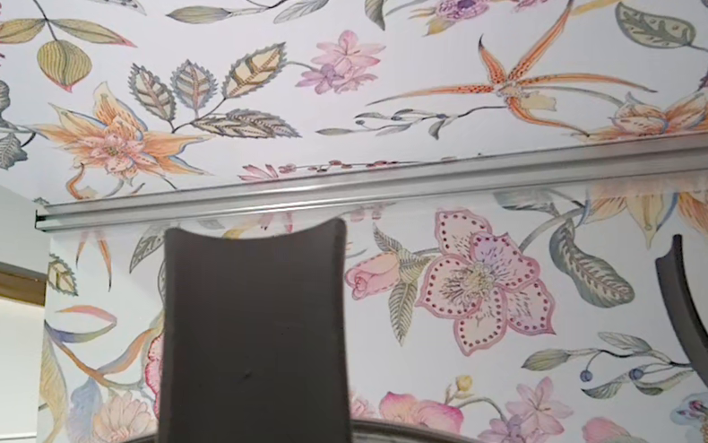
* **the surface at <132, 285> compared to the surface at <510, 376>, nearer:** surface at <510, 376>
* **camera range to the surface at <401, 373> (metres):** 0.736
* **range the surface at <132, 285> to the surface at <510, 376> (metres):** 0.525
* **Euclidean the surface at <401, 373>–the surface at <368, 295> (metres):** 0.099
* **closer to camera (the surface at <400, 32> vs the surface at <375, 143>):** surface at <400, 32>
